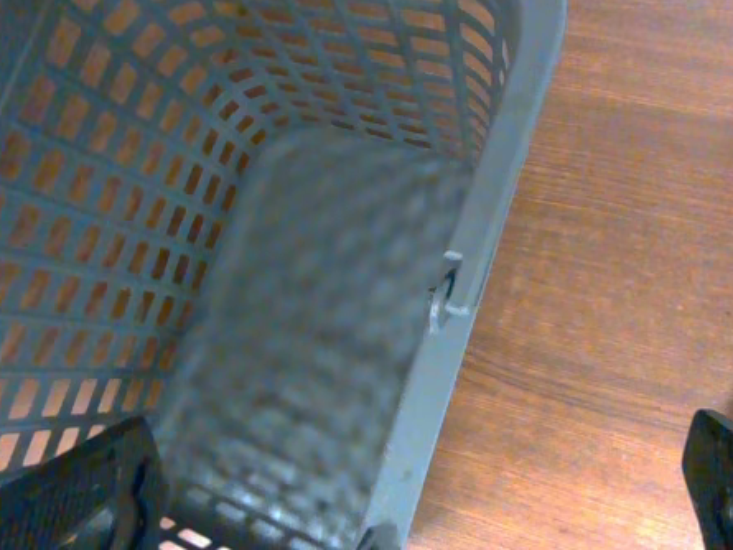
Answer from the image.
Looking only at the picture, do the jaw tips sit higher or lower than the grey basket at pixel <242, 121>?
The jaw tips are lower in the picture.
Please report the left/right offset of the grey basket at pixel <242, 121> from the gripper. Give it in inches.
Around 6.4 in left.
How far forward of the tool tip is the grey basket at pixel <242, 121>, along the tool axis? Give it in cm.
Something like 41.3 cm.
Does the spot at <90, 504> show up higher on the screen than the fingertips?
No.
